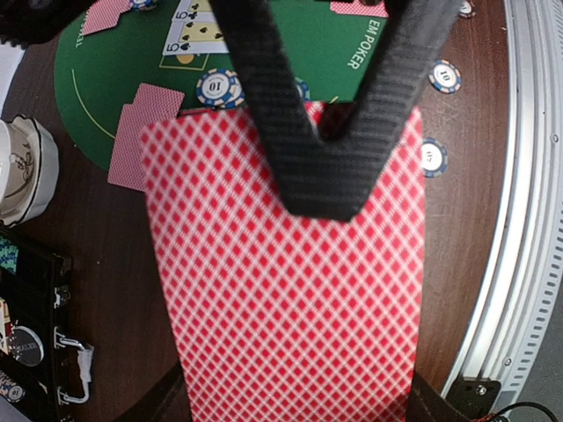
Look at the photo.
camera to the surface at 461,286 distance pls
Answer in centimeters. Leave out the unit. 26.5
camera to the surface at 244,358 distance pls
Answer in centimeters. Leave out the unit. 7.0
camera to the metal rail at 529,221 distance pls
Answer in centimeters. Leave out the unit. 25.7
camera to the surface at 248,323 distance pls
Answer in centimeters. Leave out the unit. 6.8
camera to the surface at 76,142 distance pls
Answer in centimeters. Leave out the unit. 28.3
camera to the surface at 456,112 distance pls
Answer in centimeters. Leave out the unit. 26.4
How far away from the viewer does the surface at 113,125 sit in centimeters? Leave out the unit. 28.0
